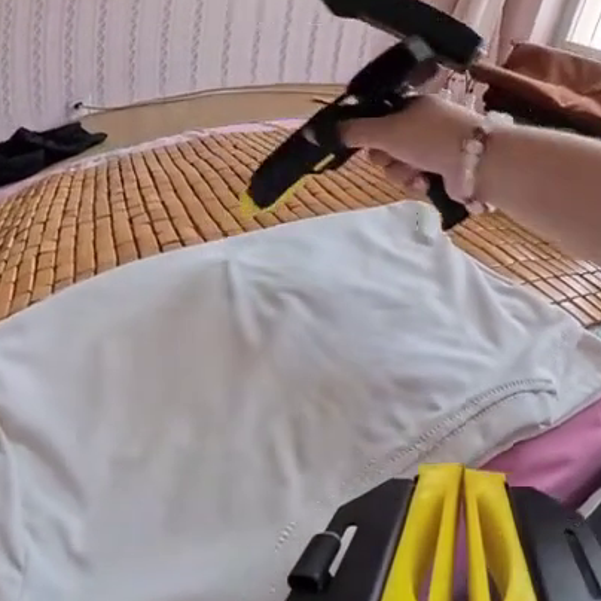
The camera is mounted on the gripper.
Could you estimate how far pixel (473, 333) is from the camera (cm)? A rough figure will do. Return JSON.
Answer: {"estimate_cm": 32}
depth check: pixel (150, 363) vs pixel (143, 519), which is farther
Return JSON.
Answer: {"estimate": "pixel (150, 363)"}
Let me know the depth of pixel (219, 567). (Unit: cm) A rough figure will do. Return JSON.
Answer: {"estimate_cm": 18}
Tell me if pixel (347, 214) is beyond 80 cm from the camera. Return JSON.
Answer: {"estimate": false}
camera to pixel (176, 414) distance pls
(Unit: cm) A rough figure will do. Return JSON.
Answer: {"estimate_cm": 26}
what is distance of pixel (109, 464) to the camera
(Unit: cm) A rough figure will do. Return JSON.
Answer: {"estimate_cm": 23}
